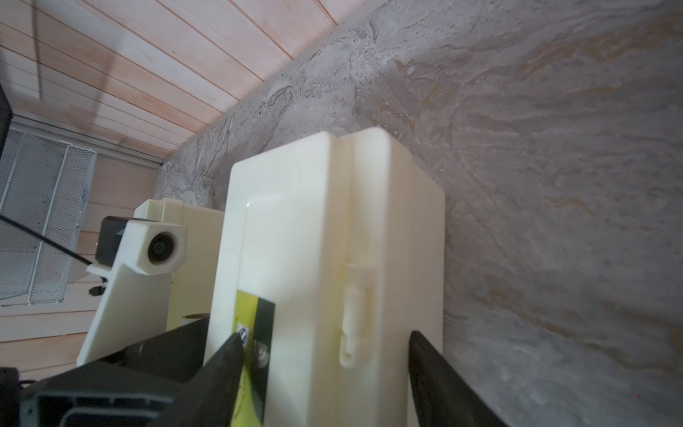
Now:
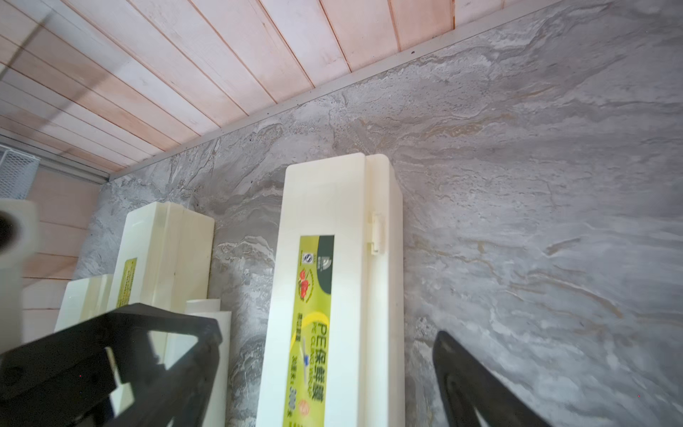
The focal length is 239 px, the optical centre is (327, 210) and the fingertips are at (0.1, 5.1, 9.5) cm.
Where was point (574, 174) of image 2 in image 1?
out of view
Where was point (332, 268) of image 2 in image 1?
[268, 372]
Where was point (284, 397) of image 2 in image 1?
out of view
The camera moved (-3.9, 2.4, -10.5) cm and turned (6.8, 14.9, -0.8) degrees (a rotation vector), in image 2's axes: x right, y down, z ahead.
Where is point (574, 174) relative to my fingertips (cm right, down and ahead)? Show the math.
Same point in image 1: out of view, so can't triangulate
Depth ≈ 19.2 cm
Right of the camera ≈ 19.9 cm
Down from the camera ≈ -2.7 cm
Offset = (right, down, depth) - fingertips = (19.9, -2.7, 19.2) - (0.1, 5.1, 9.5) = (19.8, -7.8, 9.7) cm
Would the fingertips close on that exact spot? no
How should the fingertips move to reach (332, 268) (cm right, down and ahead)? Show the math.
Same point in image 1: (268, 372)
Lens distortion: small
Corrected for the turn = (268, 372) rotated by (-6.8, -14.9, 0.8) degrees = (182, 439)
Shift in y = 439 - 268 = 171 px
Pixels from centre = 439 - 210 = 229 px
Depth = (focal length · move down - pixels from centre · move ahead) / shift = (239 · 2.4 - 229 · (-10.5)) / 171 = (573.6 - (-2404.5)) / 171 = 2978.1 / 171 = 17.4 cm
Right of the camera ≈ 0.3 cm
Down from the camera ≈ 3.9 cm
Offset = (right, down, depth) - fingertips = (0.3, 3.9, 17.4) - (0.1, 5.1, 9.5) = (0.2, -1.2, 7.9) cm
Would the fingertips close on that exact spot? no
